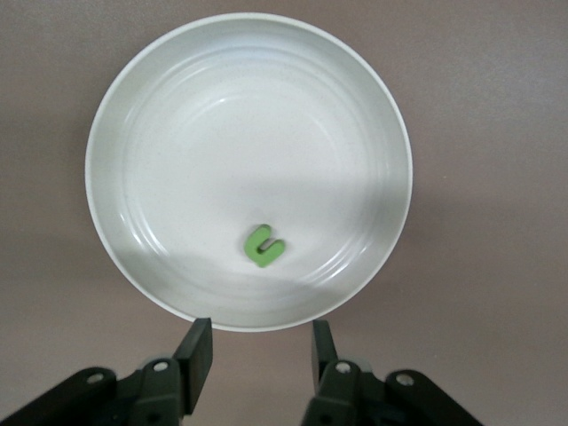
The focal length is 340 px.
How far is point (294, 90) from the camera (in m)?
0.211
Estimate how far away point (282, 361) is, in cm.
28.0
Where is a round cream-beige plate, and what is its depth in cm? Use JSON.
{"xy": [178, 106], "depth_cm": 20.8}
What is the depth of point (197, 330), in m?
0.144
